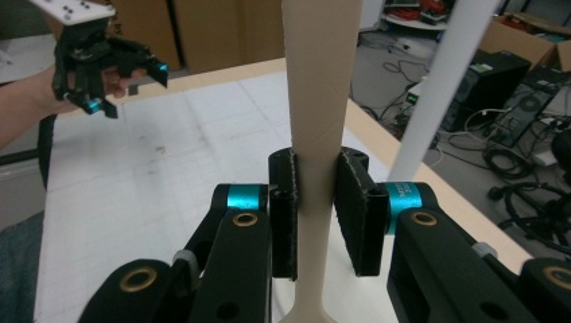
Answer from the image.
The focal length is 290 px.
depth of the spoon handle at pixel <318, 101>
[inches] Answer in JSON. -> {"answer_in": 3.1}
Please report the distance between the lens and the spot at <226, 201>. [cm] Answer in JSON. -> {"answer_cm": 8.0}
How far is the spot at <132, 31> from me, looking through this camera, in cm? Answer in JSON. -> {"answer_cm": 182.7}
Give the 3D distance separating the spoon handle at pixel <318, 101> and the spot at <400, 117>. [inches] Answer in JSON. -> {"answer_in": 73.1}
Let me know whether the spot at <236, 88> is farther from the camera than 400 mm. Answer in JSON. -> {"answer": true}
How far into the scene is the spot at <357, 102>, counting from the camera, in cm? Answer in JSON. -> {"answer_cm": 193.9}
